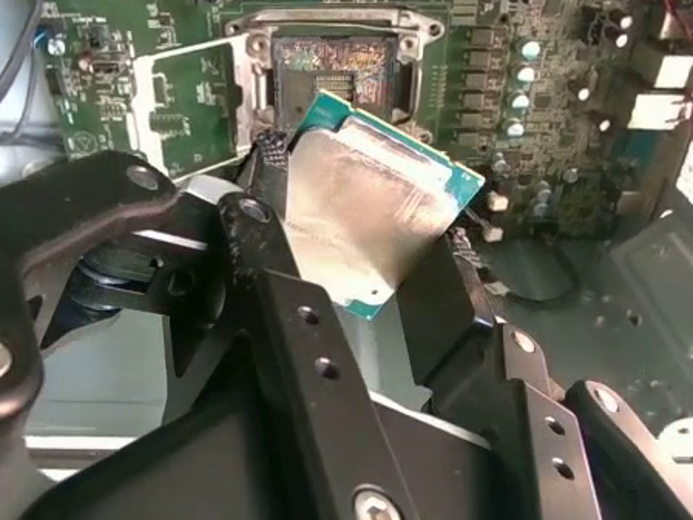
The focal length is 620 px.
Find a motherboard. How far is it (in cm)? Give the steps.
Pixel: (474, 14)
Edge pixels: (48, 60), (692, 60)
Size in the image = 692 − 48 = 644 px
Actual size ≈ 29.8 cm
Depth = focal length × actual size / size in the image = 620 × 29.8 / 644 = 28.7 cm
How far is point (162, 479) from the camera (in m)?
0.06
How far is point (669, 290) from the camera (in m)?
0.26
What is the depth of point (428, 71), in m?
0.30
